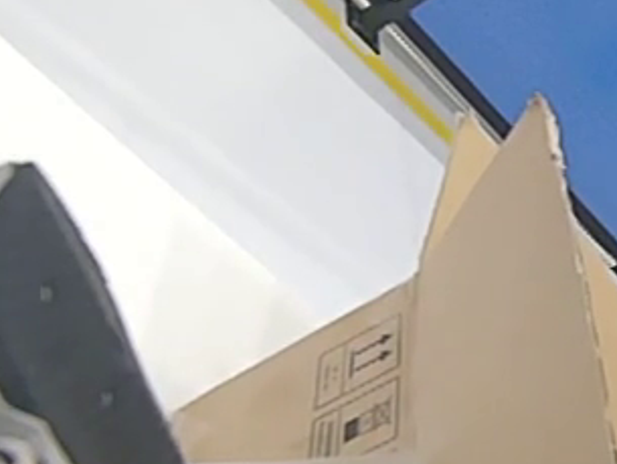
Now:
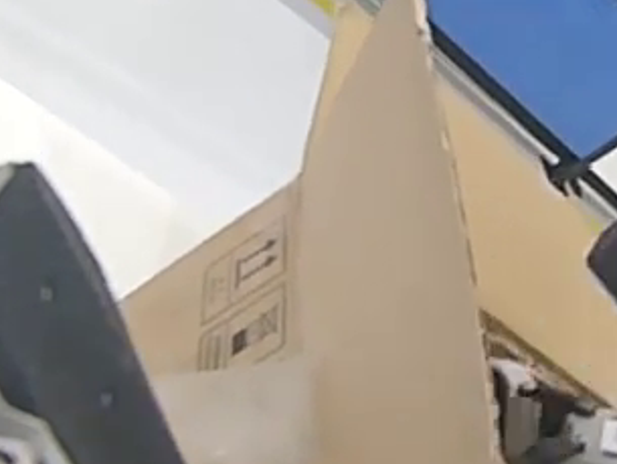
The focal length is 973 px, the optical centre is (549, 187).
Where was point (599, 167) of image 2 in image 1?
out of view
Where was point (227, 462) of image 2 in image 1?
out of view
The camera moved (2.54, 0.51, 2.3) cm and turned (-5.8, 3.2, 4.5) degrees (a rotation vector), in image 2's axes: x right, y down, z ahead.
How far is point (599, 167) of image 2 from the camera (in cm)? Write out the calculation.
Same point in image 1: out of view, so can't triangulate
Estimated depth ≈ 359.8 cm
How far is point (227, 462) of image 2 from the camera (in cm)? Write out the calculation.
Same point in image 1: out of view, so can't triangulate
Estimated depth ≈ 33.8 cm
